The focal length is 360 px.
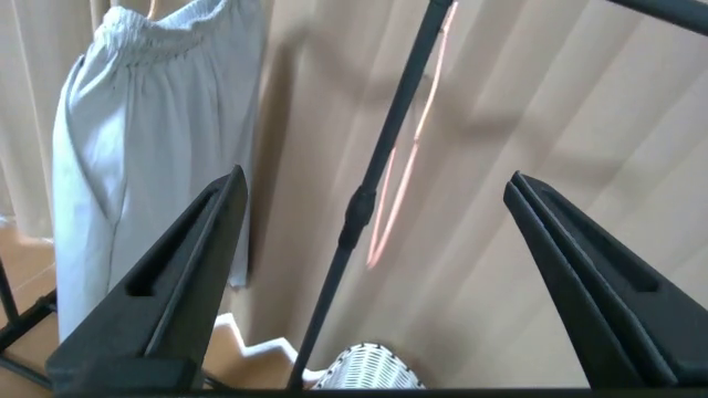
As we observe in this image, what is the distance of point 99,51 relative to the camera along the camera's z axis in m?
0.310

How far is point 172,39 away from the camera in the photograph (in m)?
0.356

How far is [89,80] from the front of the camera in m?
0.312

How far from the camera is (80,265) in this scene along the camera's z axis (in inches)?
14.11
